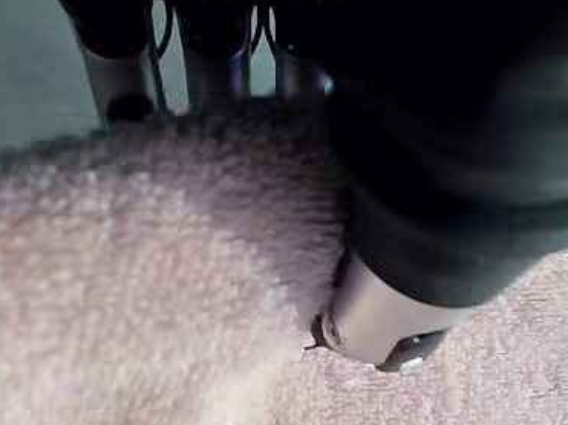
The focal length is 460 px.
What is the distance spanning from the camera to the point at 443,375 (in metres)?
0.130

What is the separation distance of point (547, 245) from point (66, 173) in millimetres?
89

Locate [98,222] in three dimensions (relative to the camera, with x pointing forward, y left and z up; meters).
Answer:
(0.098, 0.039, -0.002)

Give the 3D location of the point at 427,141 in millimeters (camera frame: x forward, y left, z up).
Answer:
(60, -19, 9)

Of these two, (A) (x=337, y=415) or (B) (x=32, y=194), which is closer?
(B) (x=32, y=194)

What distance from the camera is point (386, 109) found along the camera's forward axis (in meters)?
0.063

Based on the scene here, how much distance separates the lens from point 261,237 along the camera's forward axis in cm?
10.5

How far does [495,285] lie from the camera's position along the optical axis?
0.078m

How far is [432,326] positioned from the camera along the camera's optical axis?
0.300ft

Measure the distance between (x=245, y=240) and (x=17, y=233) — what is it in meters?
0.048

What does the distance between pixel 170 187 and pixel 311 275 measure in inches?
1.47

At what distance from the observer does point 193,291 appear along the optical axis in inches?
4.21

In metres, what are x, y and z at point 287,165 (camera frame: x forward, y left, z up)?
(0.102, -0.001, 0.010)

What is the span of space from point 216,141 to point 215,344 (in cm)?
4.9

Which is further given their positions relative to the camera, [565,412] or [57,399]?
[565,412]

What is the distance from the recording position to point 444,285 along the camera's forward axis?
0.256ft

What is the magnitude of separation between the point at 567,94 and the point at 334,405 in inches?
3.99

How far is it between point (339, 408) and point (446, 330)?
0.046 meters

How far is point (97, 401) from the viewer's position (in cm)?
11.0

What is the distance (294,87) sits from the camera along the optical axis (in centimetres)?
10.7

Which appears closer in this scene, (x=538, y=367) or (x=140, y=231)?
(x=140, y=231)
